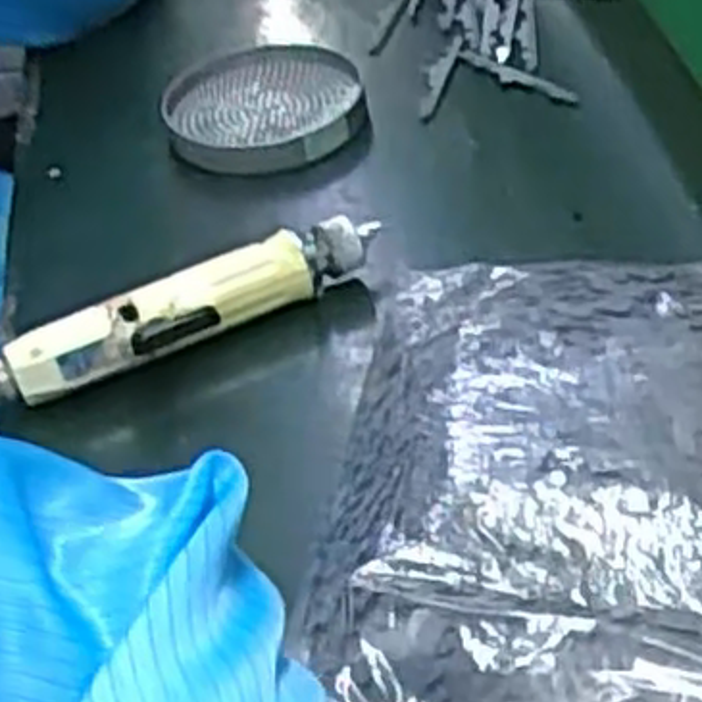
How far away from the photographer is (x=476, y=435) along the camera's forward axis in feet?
1.612

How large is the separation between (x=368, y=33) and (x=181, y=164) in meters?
0.175

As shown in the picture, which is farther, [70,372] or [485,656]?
[70,372]

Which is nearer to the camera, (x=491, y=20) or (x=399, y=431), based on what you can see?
(x=399, y=431)

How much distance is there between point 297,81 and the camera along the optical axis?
2.530ft

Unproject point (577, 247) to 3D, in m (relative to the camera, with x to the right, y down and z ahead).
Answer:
(0.108, -0.049, 0.603)

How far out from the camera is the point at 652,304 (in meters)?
0.543

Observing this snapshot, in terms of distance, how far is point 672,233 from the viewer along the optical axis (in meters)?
0.607

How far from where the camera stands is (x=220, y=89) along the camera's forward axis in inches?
30.03

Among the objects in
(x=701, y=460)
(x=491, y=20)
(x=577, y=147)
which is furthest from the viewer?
(x=491, y=20)

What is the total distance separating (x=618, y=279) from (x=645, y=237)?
44 mm

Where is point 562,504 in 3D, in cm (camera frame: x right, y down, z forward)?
(7.8, 5.6, 46.0)

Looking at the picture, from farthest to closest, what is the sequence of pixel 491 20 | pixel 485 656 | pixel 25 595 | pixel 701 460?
pixel 491 20 > pixel 701 460 > pixel 485 656 > pixel 25 595

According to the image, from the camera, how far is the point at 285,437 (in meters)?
0.593

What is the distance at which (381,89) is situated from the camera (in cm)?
78.2

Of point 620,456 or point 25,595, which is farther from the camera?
point 620,456

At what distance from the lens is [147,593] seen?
1.036 ft

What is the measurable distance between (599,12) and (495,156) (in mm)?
166

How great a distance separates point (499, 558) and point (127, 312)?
223mm

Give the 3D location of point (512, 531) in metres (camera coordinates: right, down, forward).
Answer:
(0.059, 0.065, 0.454)

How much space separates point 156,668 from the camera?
0.300 metres

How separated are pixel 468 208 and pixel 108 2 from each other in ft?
0.937

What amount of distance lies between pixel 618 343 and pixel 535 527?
106 millimetres
